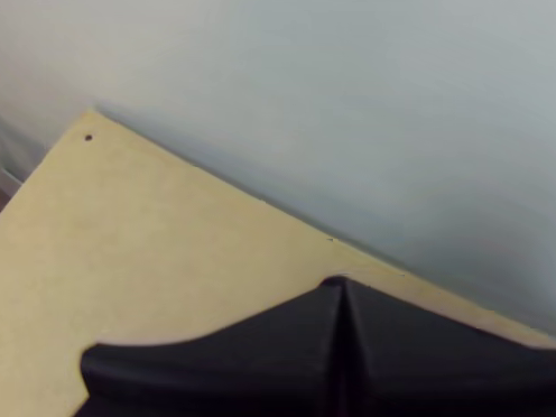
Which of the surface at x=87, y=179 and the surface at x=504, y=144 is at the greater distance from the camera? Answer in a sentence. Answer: Measured from the camera, the farther of the surface at x=87, y=179 and the surface at x=504, y=144 is the surface at x=87, y=179.
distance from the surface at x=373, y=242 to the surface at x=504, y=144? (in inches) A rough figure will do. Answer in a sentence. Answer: Going straight from the surface at x=373, y=242 to the surface at x=504, y=144 covers 6 inches.
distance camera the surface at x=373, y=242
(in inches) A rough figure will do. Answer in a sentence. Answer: As far as I can tell, the surface at x=373, y=242 is 13 inches from the camera.
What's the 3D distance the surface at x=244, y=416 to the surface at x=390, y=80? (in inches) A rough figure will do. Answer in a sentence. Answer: distance from the surface at x=244, y=416 to the surface at x=390, y=80 is roughly 8 inches
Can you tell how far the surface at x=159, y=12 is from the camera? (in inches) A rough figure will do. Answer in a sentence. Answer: In this image, the depth of the surface at x=159, y=12 is roughly 9 inches.
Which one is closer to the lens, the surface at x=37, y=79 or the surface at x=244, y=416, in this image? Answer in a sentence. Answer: In the depth comparison of the surface at x=37, y=79 and the surface at x=244, y=416, the closer one is the surface at x=244, y=416.
